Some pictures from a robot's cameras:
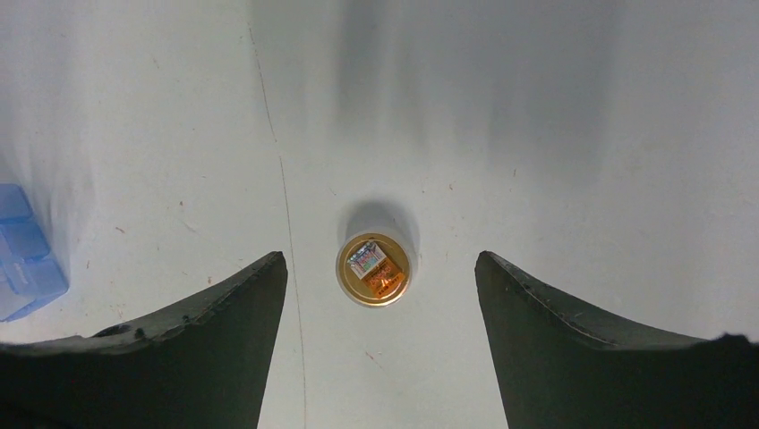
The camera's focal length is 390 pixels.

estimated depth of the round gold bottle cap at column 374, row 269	0.189 metres
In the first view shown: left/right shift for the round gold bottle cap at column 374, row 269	left by 0.003 metres
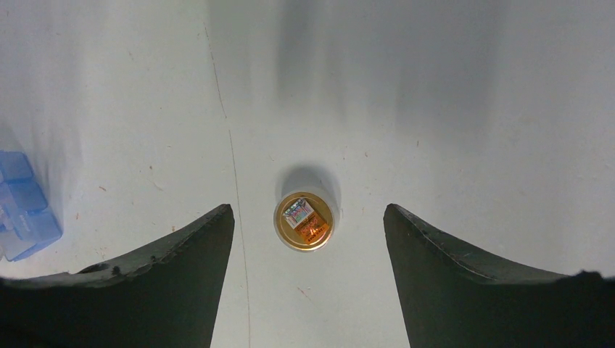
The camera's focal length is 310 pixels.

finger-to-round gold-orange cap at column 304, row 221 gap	0.043 metres
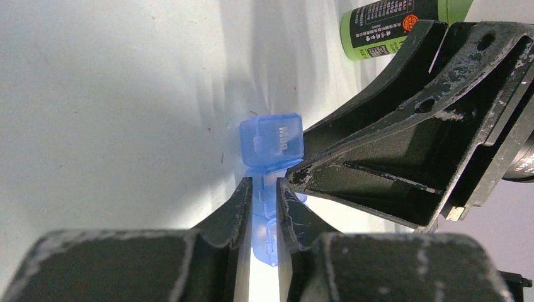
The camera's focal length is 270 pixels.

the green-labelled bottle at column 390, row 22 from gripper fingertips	0.188 metres
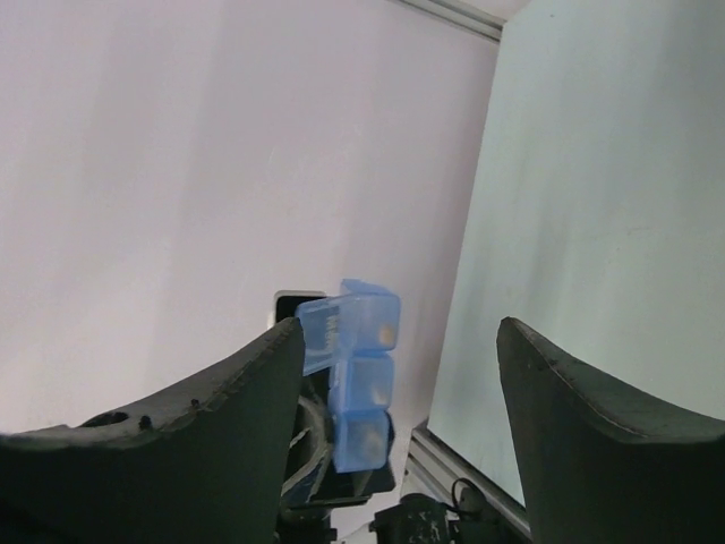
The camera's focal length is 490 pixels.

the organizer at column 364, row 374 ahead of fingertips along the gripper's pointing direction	0.021 metres
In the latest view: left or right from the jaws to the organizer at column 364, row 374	left
